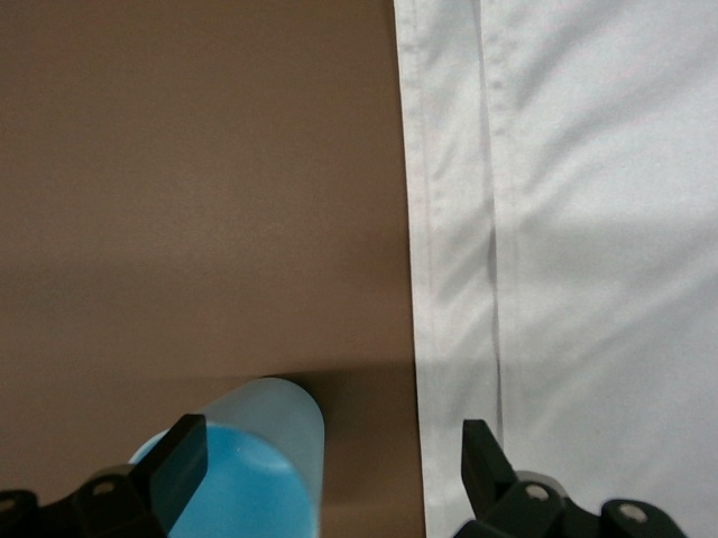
<question>how far is it point 508,271 to the blue cup at 251,471
In cm, please. Roughly is fine.</question>
<answer>17 cm.</answer>
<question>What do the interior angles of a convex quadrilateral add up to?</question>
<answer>They add up to 360 degrees.</answer>
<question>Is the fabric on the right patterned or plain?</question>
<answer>It is plain, with soft creases and a fold along its edge.</answer>
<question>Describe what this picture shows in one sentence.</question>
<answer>A light blue cup-like object lies on a brown surface beside a white cloth, with black gripper fingers at the bottom edge.</answer>
<question>What distance separates the blue cup at 251,471 from the camera? In cm, please. Roughly is fine.</question>
<answer>22 cm.</answer>
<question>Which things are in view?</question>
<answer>Blue cup-like object, white cloth, brown surface, black gripper fingers</answer>
